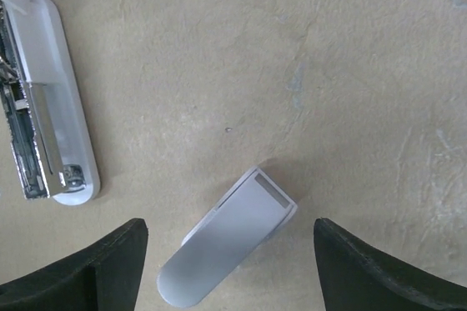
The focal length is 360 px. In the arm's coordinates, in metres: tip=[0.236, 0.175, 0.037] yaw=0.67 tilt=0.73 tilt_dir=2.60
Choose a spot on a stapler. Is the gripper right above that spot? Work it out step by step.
Stapler: pixel (7, 18)
Spot straight below the gripper: (229, 226)
Offset right in the picture ≈ -0.100 m
Offset up in the picture ≈ 0.087 m
Picture right, in the arm's axes = (cos(yaw), sin(yaw)) = (cos(0.67), sin(0.67)) = (0.784, 0.621)
Picture up, in the arm's axes = (-sin(yaw), cos(yaw)) = (-0.621, 0.784)
Move = offset right · picture right + offset up · picture up = -0.100 · (0.784, 0.621) + 0.087 · (-0.621, 0.784) = (-0.132, 0.006) m
New position = tip + move = (0.236, 0.175) + (-0.132, 0.006) = (0.104, 0.181) m
Length of the move = √((-0.132)² + 0.006²) = 0.132 m
Lined up (within 0.02 m)? 0.132 ≥ 0.02, so no
